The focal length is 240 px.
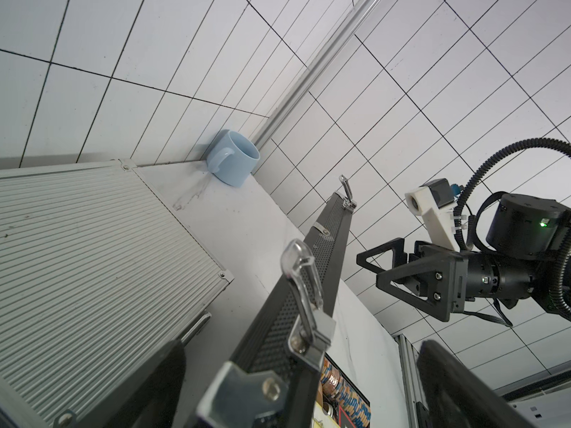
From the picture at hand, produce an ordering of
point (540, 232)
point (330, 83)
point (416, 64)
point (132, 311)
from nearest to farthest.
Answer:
point (132, 311)
point (540, 232)
point (416, 64)
point (330, 83)

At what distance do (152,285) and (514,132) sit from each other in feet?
2.45

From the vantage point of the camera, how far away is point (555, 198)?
0.53 meters

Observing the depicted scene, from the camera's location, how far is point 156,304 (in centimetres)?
23.1

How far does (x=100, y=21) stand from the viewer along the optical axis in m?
0.24

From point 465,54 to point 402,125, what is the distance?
17.9 cm

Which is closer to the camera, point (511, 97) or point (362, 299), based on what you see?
point (511, 97)

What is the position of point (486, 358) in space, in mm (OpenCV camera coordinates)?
(561, 378, 653)

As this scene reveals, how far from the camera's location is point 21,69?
0.735ft

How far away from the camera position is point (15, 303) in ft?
0.55

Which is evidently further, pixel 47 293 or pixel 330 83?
pixel 330 83

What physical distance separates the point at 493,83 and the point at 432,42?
159 millimetres

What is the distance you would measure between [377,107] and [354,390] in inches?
23.10

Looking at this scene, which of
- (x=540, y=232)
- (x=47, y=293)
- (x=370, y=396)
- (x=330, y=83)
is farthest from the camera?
(x=330, y=83)

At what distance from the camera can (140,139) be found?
397mm

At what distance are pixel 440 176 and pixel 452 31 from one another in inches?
11.91

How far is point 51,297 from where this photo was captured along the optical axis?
0.595ft

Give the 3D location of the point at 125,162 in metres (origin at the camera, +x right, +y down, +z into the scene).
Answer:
(-0.204, -0.062, 0.311)

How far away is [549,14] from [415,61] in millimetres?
244

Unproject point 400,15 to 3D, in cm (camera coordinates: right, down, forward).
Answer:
(26.7, -43.3, 55.0)

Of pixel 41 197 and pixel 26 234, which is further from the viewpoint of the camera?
pixel 41 197

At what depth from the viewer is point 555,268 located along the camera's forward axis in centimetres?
26.5

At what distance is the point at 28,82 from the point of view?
0.775 ft
